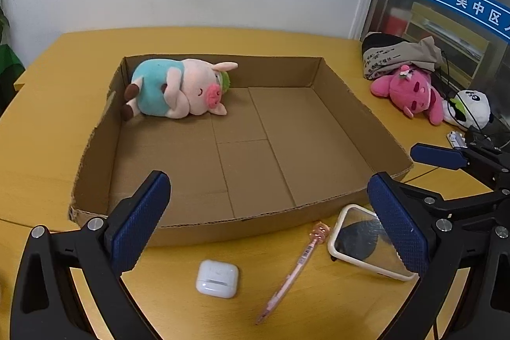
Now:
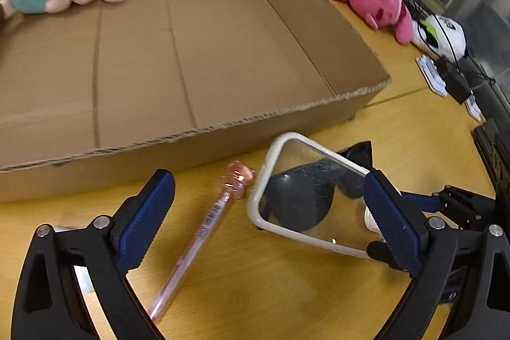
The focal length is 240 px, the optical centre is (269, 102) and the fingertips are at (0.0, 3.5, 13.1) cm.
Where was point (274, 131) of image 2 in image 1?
[342, 204]
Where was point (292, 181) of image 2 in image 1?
[353, 230]
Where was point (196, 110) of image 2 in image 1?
[294, 195]
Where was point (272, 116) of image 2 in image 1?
[342, 196]
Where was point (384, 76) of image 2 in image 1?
[409, 163]
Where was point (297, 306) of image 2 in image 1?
[358, 307]
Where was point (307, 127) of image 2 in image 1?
[361, 200]
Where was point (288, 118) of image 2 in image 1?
[350, 196]
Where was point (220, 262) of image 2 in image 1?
[310, 279]
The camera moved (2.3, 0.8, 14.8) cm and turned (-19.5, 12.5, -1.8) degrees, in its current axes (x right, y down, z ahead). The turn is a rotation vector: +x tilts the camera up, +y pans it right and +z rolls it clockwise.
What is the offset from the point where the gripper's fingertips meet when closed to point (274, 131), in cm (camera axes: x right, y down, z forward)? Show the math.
Match in image 1: (342, 204)
Lens distortion: too large to triangulate
Depth by eye ≈ 17.2 cm
Right of the camera = (x − centre x) × depth / focal length = (274 − 269) × 17.2 / 240 = 0.4 cm
Down from the camera = (y − centre y) × depth / focal length = (131 − 102) × 17.2 / 240 = 2.1 cm
From the fingertips = (right, down, depth) − fingertips = (0.4, 2.1, 17.2) − (0.0, 3.5, 13.1) = (0.4, -1.4, 4.1) cm
If I closed now, would that point be between the fingertips? no
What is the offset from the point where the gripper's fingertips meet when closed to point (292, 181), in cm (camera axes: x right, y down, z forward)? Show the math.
Match in image 1: (353, 230)
Lens distortion: too large to triangulate
Depth by eye ≈ 16.8 cm
Right of the camera ≈ 1.7 cm
Down from the camera ≈ 5.7 cm
From the fingertips = (right, down, depth) − fingertips = (1.7, 5.7, 16.8) − (0.0, 3.5, 13.1) = (1.7, 2.2, 3.7) cm
If I closed now, would that point be between the fingertips? no
